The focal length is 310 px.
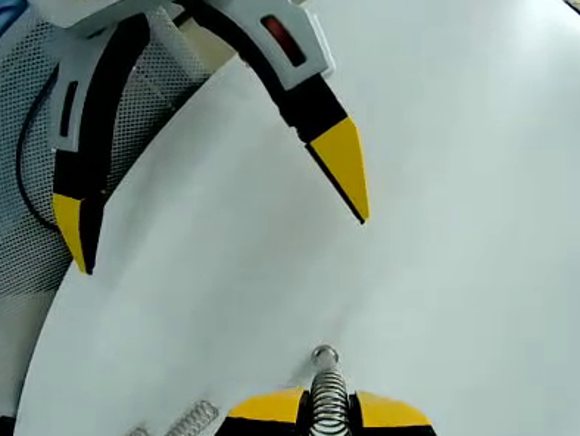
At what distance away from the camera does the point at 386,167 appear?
0.213 meters

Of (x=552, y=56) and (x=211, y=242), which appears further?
(x=552, y=56)

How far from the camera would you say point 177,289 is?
20.5cm

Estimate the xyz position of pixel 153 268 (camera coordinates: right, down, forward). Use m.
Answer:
(-0.100, 0.035, 0.210)

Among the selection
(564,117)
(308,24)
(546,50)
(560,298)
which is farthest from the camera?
(546,50)

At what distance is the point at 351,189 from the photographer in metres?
0.133

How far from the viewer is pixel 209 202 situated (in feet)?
0.713

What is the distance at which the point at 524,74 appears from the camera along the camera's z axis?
0.744 ft

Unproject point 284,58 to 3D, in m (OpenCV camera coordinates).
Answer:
(-0.003, -0.062, 0.110)

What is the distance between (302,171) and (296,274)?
0.071 metres

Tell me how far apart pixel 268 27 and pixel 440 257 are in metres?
0.175

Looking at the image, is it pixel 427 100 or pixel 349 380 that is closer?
pixel 349 380

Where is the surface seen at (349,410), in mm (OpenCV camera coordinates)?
(20, 68, 93)

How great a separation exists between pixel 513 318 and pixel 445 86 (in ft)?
0.649

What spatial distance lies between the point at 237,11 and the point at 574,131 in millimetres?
324

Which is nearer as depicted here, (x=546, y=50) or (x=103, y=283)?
(x=103, y=283)

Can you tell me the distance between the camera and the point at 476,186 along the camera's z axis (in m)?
0.204

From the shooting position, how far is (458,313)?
0.605 feet

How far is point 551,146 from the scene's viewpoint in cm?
20.7

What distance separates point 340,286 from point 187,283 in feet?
0.343

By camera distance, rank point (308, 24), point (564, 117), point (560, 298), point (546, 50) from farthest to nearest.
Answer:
point (546, 50) > point (564, 117) > point (560, 298) > point (308, 24)

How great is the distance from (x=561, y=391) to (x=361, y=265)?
0.216 m

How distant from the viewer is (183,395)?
187mm
